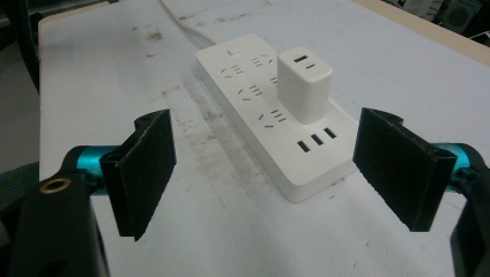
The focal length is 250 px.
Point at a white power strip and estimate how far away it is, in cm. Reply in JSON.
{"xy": [272, 109], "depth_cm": 23.8}
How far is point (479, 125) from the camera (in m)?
0.25
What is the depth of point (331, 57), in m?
0.34
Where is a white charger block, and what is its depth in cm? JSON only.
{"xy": [304, 88], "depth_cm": 19.3}
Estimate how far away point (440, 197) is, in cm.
7.6
